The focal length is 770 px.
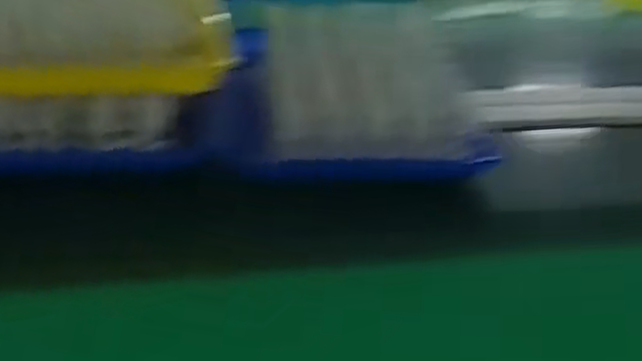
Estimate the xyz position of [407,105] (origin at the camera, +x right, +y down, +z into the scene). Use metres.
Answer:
(0.075, -0.066, 0.669)

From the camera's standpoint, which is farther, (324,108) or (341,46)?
(341,46)

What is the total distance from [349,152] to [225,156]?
10.4 cm

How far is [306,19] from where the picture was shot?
2.813 feet

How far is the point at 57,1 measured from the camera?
26.42 inches

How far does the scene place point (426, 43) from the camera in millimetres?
777

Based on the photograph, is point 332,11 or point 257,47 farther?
point 332,11

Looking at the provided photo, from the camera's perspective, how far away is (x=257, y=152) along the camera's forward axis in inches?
24.43

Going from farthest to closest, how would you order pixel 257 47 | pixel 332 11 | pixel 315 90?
pixel 332 11, pixel 257 47, pixel 315 90

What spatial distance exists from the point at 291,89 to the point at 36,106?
21.1cm

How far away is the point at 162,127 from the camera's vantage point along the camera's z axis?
665 mm

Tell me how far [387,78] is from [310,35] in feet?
0.437

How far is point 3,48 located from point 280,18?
334 millimetres

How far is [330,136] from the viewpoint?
2.103 feet

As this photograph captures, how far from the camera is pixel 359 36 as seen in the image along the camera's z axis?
2.612 ft

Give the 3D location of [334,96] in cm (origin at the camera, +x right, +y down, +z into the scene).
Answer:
(1.2, -7.4, 67.4)

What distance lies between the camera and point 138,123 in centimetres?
65.6

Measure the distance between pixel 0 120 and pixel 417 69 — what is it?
14.29 inches

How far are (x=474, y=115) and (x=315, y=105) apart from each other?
5.73 inches

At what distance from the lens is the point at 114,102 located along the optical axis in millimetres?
642

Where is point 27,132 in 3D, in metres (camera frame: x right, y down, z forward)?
(-0.241, -0.040, 0.643)

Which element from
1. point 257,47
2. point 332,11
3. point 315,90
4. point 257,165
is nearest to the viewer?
point 257,165

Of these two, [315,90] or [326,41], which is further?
[326,41]
